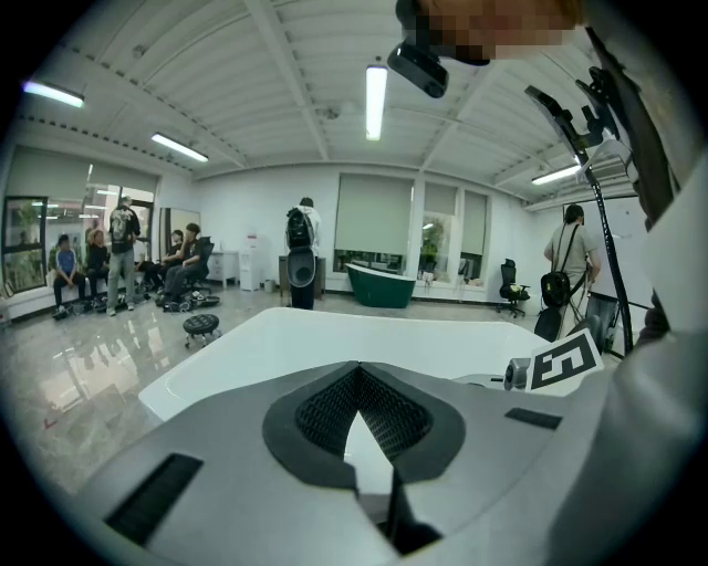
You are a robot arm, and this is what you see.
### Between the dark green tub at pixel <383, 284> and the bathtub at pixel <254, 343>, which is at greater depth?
the dark green tub

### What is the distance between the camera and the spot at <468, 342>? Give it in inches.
approx. 29.4 in

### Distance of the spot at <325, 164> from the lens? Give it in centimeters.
approx. 309.8 cm

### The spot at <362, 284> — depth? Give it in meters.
approx. 2.816 m

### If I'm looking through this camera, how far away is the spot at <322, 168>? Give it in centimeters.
approx. 311.3 cm

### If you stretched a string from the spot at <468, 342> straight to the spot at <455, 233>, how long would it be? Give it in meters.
approx. 3.317 m

